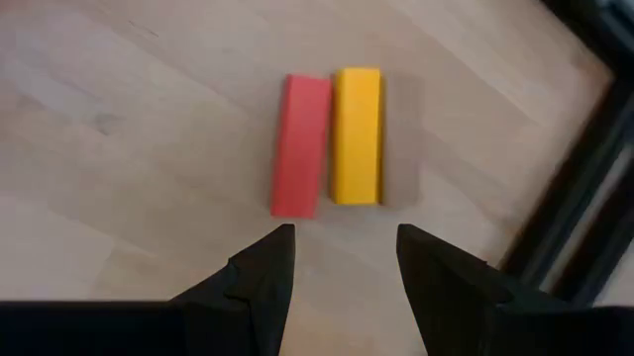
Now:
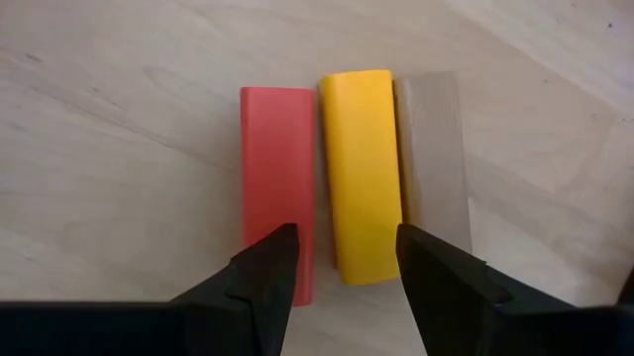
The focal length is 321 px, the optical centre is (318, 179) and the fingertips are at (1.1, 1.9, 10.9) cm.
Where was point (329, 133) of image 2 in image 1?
[338, 109]
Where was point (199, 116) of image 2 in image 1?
[250, 81]
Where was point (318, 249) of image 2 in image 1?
[320, 185]
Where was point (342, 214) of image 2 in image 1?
[340, 174]
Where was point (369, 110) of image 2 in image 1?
[364, 100]
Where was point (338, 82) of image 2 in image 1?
[347, 75]
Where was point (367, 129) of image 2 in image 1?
[361, 113]
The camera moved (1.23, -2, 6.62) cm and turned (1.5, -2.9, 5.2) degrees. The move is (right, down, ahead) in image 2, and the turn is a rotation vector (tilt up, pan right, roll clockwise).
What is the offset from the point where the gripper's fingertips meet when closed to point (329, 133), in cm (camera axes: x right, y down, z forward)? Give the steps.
In image 1: (338, 109)
Lens distortion: small
With the camera's turn undone = (338, 109) rotated by (-1.5, 2.9, -5.2) degrees = (348, 115)
Disparity in x = 348 − 329 = 19 px
Pixels from centre = 348 − 318 = 30 px
Depth = (focal length × move right − pixels from centre × move ahead) / disparity = (321 × 1.23 − 30 × 6.62) / 19 = (394.83 − 198.6) / 19 = 196.23 / 19 = 10.3 cm
Right of the camera = (x − centre x) × depth / focal length = (329 − 318) × 10.3 / 321 = 0.4 cm
Down from the camera = (y − centre y) × depth / focal length = (133 − 179) × 10.3 / 321 = -1.5 cm
Offset = (right, down, depth) − fingertips = (0.4, -1.5, 10.3) − (1.1, 1.9, 10.9) = (-0.7, -3.4, -0.6) cm
Between the fingers? no
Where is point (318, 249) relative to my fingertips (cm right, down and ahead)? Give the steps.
In image 1: (320, 185)
Lens distortion: small
With the camera's turn undone = (320, 185) rotated by (-1.5, 2.9, -5.2) degrees = (337, 192)
Disparity in y = 192 − 249 = -57 px
Pixels from centre = 192 − 179 = 13 px
Depth = (focal length × move down − pixels from centre × move ahead) / disparity = (321 × (-2) − 13 × 6.62) / (-57) = (-642 − 86.06) / (-57) = -728.06 / (-57) = 12.8 cm
Right of the camera = (x − centre x) × depth / focal length = (318 − 318) × 12.8 / 321 = 0.0 cm
Down from the camera = (y − centre y) × depth / focal length = (249 − 179) × 12.8 / 321 = 2.8 cm
Offset = (right, down, depth) − fingertips = (0.0, 2.8, 12.8) − (1.1, 1.9, 10.9) = (-1.1, 0.9, 1.9) cm
Between the fingers? maybe
